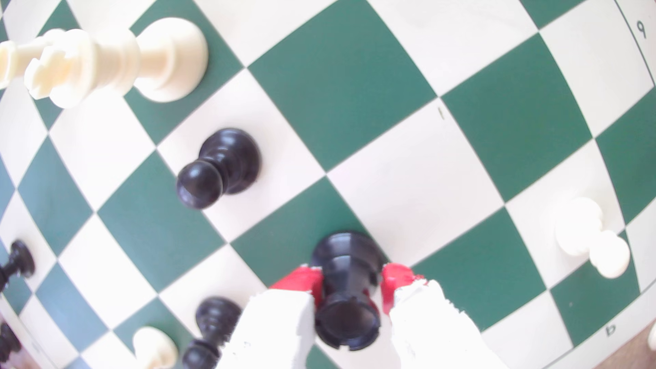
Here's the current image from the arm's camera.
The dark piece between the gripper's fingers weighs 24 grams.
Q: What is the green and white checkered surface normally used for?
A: Playing chess or checkers
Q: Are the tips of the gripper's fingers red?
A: Yes, the gripper's fingertips are red.
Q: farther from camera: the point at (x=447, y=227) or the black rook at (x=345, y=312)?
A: point at (x=447, y=227)
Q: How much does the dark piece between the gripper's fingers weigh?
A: 24 grams
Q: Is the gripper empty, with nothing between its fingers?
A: No, there is a dark piece between its fingers.
